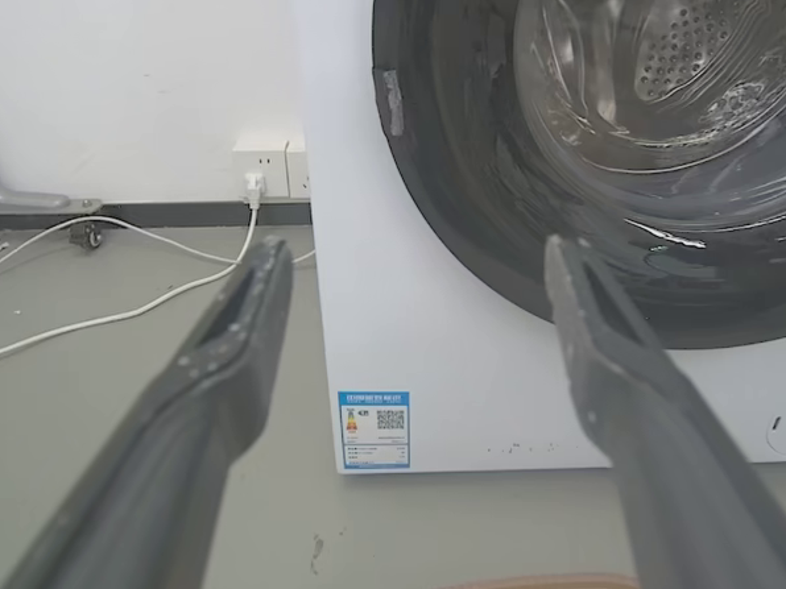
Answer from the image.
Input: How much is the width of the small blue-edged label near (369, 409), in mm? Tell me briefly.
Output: Edge to edge, the small blue-edged label near (369, 409) spans 68 millimeters.
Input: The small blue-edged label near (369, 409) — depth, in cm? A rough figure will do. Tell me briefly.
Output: The small blue-edged label near (369, 409) lies at roughly 65 centimeters from the camera.
